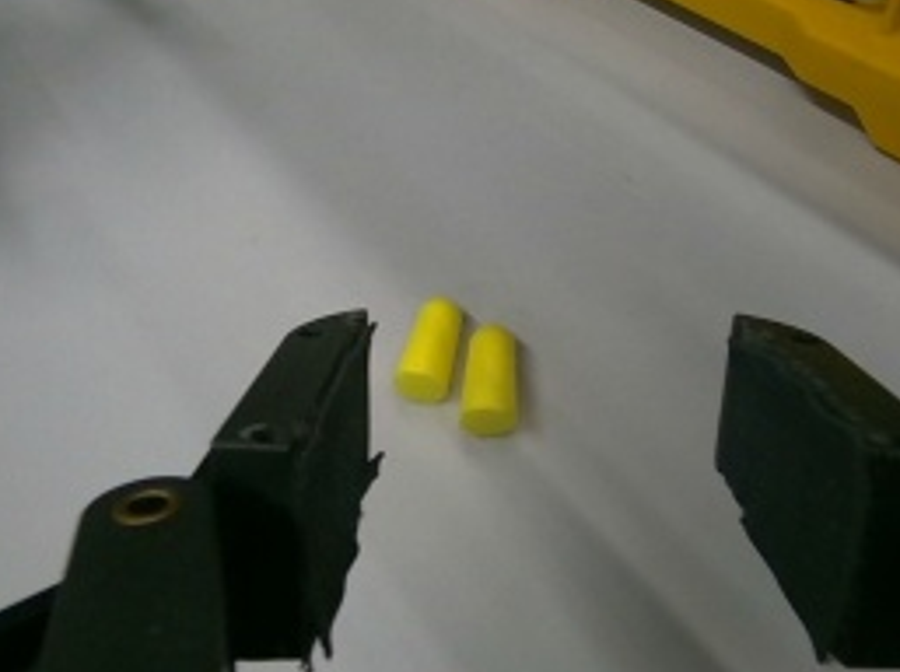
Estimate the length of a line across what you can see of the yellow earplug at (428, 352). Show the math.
Real size: about 2.5 cm
Opposite edges: (419, 401), (439, 298)
Apparent size = sqrt((439 - 419)^2 + (401 - 298)^2) = 105 px
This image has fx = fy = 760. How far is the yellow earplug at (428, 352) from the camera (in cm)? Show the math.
Depth = focal length * real size / apparent size = 760 * 2.5 / 105 = 18.1 cm
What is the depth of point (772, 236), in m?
0.185
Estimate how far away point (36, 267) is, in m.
0.224
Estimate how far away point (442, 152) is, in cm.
22.0
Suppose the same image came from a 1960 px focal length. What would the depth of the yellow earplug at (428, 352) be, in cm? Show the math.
Depth = focal length * real size / apparent size = 1960 * 2.5 / 105 = 46.7 cm
